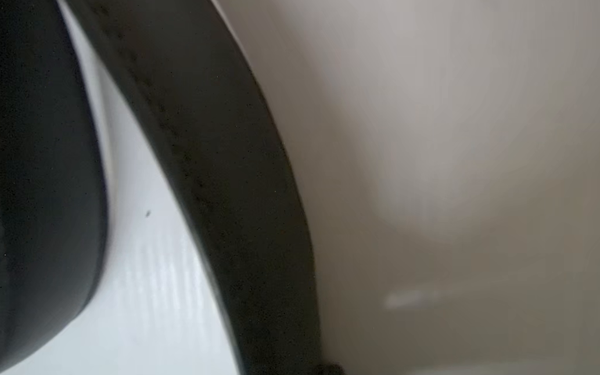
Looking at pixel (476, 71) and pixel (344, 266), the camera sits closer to pixel (476, 71).
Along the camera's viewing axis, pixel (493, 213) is eight centimetres out.
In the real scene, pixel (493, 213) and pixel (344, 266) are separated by three centimetres, point to point.
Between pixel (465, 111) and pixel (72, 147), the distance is nine centimetres.
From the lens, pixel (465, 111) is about seven centimetres away.
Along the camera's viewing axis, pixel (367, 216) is nine centimetres out.
